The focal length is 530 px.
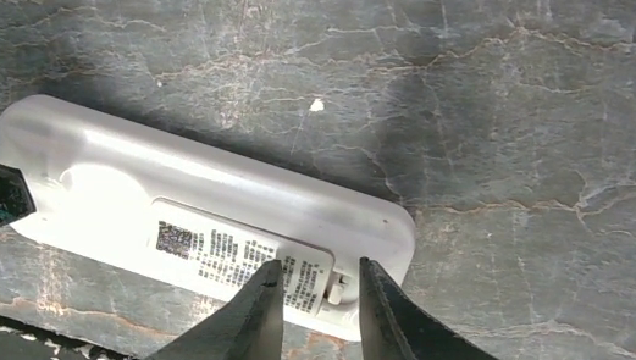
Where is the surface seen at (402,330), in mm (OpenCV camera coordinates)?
(15, 27, 92)

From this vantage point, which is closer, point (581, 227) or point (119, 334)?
point (581, 227)

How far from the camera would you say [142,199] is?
15.6 cm

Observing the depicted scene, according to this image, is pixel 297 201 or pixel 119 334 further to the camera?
pixel 119 334

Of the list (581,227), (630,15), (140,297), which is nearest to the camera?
(630,15)

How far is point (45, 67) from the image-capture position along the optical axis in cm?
16.9

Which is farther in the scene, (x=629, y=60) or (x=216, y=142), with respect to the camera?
(x=216, y=142)

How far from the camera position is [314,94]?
0.157 metres

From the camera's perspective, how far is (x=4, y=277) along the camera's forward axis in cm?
20.9

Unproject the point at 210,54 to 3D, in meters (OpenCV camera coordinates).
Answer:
(-0.032, -0.037, 0.158)

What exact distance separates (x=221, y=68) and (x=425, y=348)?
10.7 centimetres

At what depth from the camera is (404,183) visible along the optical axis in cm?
16.3

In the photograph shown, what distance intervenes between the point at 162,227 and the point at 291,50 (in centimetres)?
6.4

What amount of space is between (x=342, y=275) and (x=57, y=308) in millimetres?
128

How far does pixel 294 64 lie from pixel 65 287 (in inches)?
5.11

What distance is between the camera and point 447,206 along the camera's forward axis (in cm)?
16.3

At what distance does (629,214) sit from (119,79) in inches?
6.30

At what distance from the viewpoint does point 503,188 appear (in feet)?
0.518

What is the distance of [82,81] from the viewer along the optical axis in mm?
169

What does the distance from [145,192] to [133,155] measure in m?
0.011

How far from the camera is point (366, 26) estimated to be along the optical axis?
5.78 inches

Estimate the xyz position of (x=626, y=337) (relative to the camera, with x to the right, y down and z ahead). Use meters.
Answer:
(0.103, 0.052, 0.170)

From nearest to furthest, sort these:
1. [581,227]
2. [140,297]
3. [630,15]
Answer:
[630,15] → [581,227] → [140,297]
